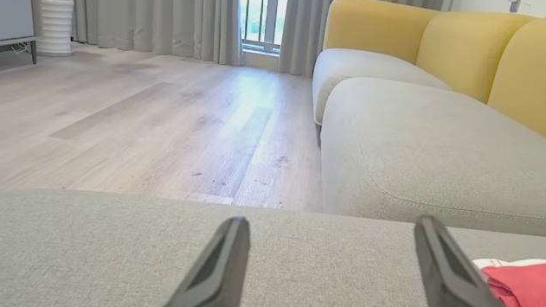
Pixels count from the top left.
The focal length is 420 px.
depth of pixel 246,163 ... 1.57 m
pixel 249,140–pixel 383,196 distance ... 1.25 m
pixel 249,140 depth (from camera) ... 1.84 m
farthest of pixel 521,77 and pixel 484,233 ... Pixel 521,77
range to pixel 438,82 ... 1.78 m
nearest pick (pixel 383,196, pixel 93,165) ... Pixel 383,196
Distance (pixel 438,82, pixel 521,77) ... 0.46 m
